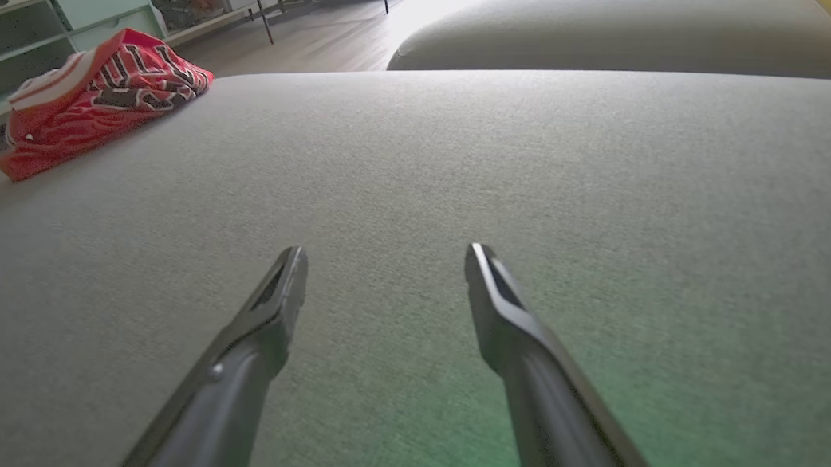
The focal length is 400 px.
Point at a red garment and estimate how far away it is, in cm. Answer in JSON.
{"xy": [125, 82], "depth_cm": 37.8}
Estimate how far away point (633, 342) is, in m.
0.12
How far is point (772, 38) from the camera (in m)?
0.39
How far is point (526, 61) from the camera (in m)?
0.51
